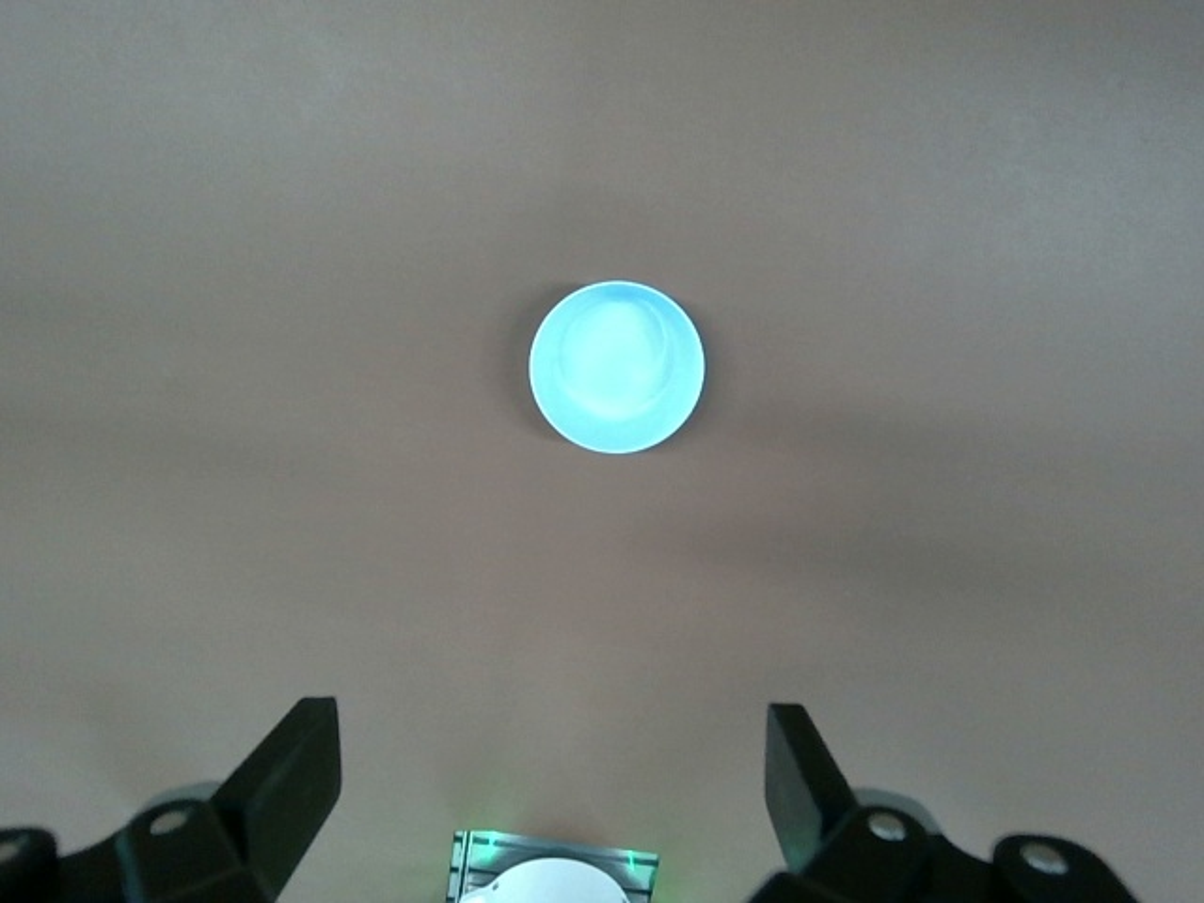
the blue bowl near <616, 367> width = 12.1 cm
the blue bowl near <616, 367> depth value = 54.1 cm
